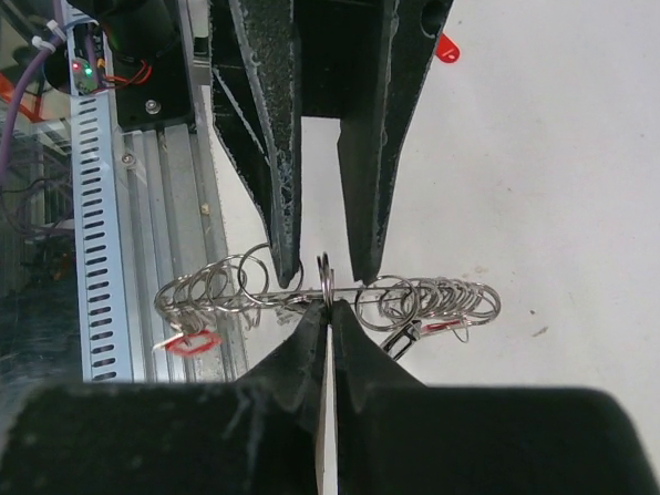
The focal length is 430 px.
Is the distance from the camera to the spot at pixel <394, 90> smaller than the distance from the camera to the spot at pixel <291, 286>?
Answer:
Yes.
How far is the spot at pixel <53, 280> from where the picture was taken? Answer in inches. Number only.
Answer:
14.3
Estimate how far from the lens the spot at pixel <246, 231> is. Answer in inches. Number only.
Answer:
14.6
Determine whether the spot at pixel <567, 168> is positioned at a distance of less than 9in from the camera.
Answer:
No.
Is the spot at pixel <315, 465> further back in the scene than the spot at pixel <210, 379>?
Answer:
No.
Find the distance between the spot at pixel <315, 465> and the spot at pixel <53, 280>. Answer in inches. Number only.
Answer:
15.0
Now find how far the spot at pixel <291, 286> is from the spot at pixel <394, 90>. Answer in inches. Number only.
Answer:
9.7
